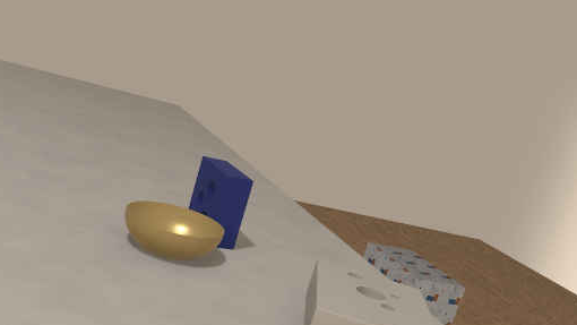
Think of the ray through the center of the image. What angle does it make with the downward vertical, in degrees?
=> 82 degrees
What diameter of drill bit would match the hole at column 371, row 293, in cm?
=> 3 centimeters
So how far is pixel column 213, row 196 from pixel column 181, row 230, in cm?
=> 6 centimeters
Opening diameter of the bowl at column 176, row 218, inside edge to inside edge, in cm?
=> 12 centimeters
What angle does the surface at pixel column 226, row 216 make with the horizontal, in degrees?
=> 90 degrees
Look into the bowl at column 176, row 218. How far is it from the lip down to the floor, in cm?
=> 3 centimeters
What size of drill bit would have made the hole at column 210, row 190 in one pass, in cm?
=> 3 centimeters
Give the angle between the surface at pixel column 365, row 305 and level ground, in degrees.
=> 1 degree
